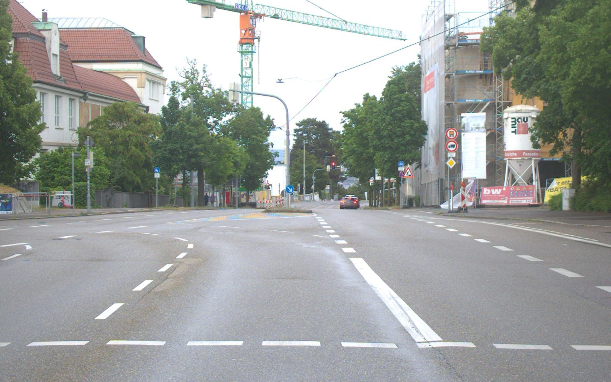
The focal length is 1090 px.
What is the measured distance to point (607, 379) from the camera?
8.45m

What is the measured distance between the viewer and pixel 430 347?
32.5 feet

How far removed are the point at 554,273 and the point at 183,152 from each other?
61.0m

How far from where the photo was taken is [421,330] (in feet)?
36.1

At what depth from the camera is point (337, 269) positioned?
18.5 meters

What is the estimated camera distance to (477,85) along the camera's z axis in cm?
7711

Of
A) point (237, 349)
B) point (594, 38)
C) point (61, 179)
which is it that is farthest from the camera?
point (61, 179)

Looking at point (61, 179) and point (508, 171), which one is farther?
point (508, 171)

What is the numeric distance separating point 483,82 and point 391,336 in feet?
222

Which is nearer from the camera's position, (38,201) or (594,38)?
(594,38)

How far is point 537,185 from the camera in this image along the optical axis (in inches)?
2772

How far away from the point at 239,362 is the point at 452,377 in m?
1.75

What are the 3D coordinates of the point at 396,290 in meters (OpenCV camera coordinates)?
(1.26, 1.39, 14.73)

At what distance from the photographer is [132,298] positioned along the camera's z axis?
13.8 m

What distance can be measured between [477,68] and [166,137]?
22639 millimetres

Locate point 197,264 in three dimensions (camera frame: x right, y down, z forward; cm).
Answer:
(-184, 134, 1903)

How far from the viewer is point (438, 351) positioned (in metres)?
9.64

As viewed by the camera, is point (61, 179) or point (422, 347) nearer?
point (422, 347)

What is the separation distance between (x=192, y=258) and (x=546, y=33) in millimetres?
29534

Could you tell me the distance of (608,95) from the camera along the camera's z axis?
39.6 m

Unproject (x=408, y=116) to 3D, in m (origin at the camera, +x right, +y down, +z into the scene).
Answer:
(7.31, -4.87, 75.73)

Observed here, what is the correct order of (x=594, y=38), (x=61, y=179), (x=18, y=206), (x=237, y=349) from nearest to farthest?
(x=237, y=349)
(x=594, y=38)
(x=18, y=206)
(x=61, y=179)

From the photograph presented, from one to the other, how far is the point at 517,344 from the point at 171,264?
9801 millimetres
